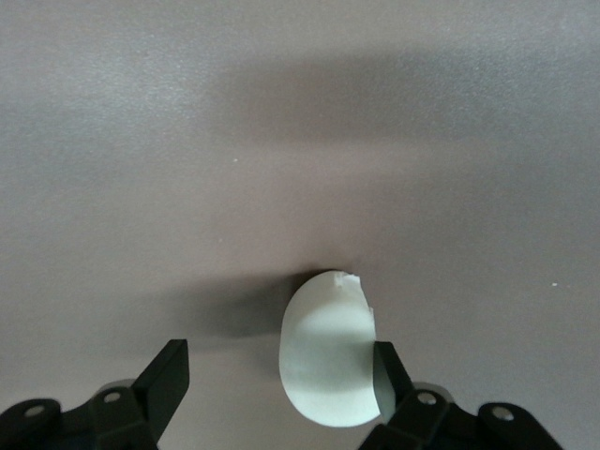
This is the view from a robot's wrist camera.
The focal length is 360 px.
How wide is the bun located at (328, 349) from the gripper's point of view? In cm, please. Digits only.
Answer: 3.8
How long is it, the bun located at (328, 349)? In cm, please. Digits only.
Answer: 6.4
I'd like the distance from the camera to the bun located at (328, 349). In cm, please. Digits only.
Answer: 14.2
